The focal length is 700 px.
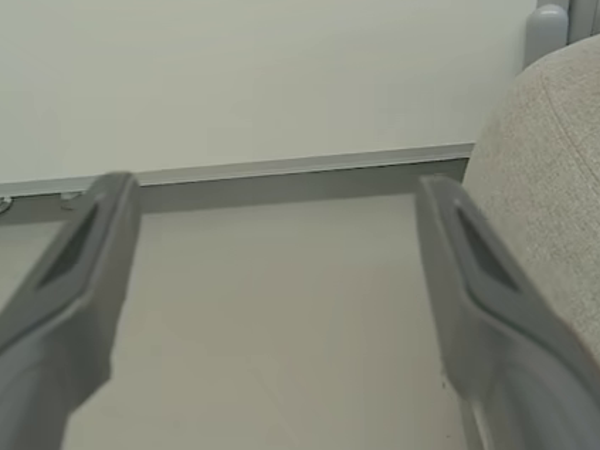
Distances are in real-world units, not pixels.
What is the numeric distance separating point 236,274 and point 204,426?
0.600 feet

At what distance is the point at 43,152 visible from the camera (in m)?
0.785

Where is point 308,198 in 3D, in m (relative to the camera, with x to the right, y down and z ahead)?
(0.010, -0.034, 0.860)

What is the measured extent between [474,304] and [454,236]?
0.013 meters

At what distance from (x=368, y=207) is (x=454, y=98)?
0.168 m

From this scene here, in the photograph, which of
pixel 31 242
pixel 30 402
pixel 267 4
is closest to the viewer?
pixel 30 402

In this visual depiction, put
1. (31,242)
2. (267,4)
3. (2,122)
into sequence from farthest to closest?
(31,242)
(2,122)
(267,4)

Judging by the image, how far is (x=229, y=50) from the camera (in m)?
0.706

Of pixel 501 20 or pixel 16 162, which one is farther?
pixel 16 162

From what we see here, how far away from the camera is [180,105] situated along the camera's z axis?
74.9cm

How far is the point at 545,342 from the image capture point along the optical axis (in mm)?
81

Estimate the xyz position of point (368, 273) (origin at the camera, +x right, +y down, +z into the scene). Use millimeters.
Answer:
(72, 50, 759)

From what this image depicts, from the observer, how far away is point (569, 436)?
7.2 cm

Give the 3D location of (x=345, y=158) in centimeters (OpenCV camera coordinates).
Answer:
(5.2, -7.7, 79.7)

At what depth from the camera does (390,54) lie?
2.335 feet

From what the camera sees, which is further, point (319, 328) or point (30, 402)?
point (319, 328)

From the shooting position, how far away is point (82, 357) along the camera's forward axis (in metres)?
0.086

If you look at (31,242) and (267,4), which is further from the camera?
(31,242)

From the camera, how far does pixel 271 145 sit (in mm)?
785

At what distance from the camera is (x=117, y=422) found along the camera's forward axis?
2.142 feet

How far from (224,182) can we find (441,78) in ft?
1.032

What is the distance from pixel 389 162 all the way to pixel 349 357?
0.238 meters

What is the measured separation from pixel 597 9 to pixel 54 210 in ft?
2.228
